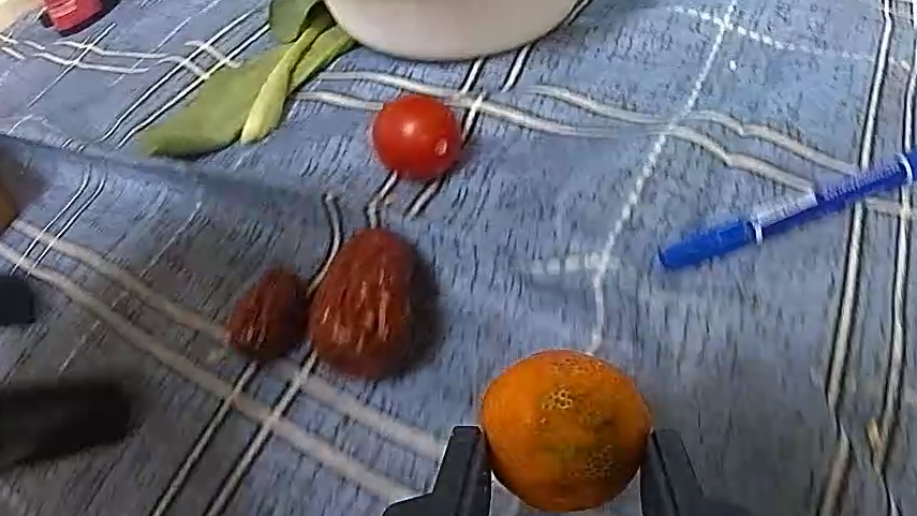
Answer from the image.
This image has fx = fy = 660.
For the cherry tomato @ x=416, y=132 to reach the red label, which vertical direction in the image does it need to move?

up

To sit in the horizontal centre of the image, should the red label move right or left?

right

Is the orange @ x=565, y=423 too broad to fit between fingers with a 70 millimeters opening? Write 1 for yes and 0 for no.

0

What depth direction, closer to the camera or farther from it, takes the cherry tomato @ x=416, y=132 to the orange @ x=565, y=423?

closer

